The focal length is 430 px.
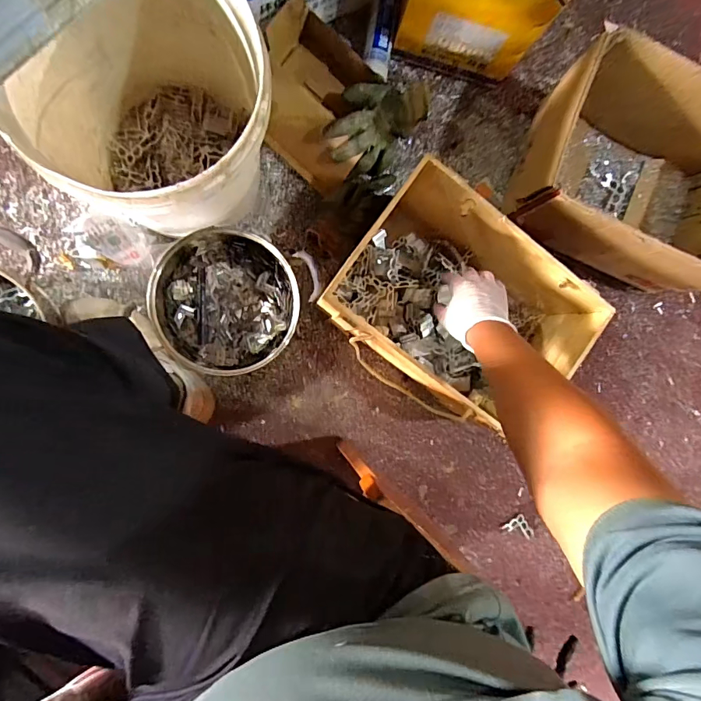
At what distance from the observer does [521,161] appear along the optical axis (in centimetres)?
81.4

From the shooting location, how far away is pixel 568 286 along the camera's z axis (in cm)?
65.8

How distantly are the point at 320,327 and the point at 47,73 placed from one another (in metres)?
0.517

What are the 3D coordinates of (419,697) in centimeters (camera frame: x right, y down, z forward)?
(3.8, 19.3, 24.2)

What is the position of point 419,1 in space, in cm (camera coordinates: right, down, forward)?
(10.7, -54.2, 67.4)

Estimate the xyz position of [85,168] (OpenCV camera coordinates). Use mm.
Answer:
(-393, -269, 643)

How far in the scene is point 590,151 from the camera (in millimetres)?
841

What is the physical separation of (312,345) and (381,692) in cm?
59.9

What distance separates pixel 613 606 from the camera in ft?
0.711

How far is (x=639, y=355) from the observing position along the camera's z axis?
89.3 cm

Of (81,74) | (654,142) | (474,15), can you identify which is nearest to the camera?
(81,74)

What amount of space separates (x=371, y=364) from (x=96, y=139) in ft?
1.921

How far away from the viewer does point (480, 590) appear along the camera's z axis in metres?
0.375

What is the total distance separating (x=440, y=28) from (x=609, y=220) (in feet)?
1.354

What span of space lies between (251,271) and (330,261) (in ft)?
0.453

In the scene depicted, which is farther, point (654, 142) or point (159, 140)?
point (654, 142)

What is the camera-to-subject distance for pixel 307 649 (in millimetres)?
268

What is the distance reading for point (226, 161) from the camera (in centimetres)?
48.0

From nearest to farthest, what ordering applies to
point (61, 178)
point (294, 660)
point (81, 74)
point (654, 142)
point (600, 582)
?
point (600, 582)
point (294, 660)
point (61, 178)
point (81, 74)
point (654, 142)

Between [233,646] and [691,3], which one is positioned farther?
[691,3]

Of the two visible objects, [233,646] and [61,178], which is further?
[61,178]

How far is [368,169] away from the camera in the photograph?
75.4 centimetres

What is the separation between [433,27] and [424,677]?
0.858 meters
